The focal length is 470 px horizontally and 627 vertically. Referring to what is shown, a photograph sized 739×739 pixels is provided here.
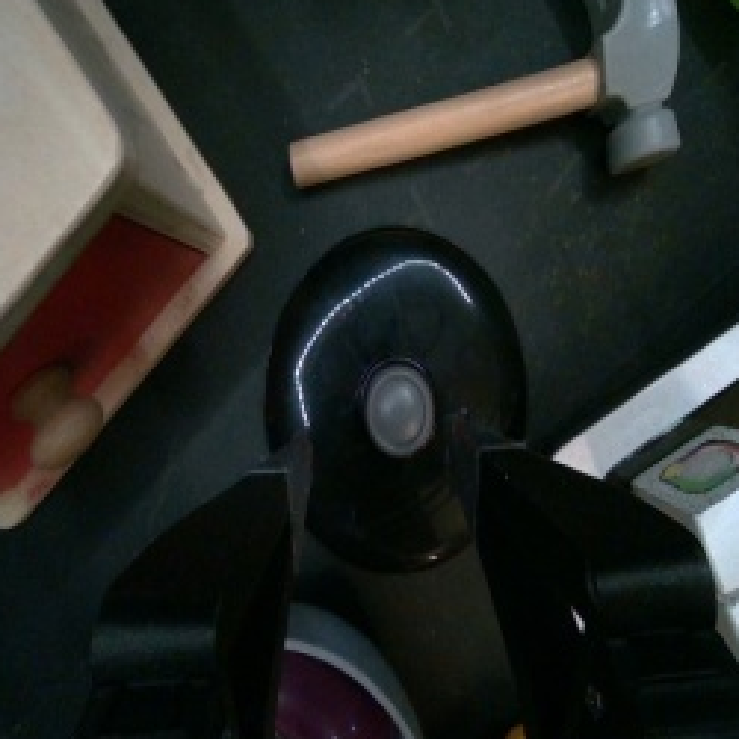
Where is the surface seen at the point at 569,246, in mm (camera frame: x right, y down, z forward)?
(89, -41, 205)

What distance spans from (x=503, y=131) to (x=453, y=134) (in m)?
0.02

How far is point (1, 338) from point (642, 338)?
0.765ft

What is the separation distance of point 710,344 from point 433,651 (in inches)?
5.93

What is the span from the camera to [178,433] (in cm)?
21.5

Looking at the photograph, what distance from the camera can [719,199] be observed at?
0.661 ft

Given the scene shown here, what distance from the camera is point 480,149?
0.20m

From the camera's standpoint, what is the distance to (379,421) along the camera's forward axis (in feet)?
0.58

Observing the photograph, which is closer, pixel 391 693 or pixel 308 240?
pixel 391 693

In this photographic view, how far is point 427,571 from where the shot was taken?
21.0 cm

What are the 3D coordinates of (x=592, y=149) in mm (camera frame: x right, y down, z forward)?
(98, -73, 203)

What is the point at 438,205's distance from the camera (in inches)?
8.13

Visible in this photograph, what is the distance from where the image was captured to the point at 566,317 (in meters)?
0.21

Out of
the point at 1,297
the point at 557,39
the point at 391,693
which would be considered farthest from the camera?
the point at 557,39

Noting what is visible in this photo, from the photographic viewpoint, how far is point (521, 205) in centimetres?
20.5

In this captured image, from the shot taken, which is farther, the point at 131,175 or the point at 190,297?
the point at 190,297

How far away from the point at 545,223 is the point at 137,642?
194 mm

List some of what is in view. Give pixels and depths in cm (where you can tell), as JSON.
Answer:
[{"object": "pot lid", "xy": [397, 370]}, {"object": "wooden hammer", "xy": [480, 110], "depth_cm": 18.9}]
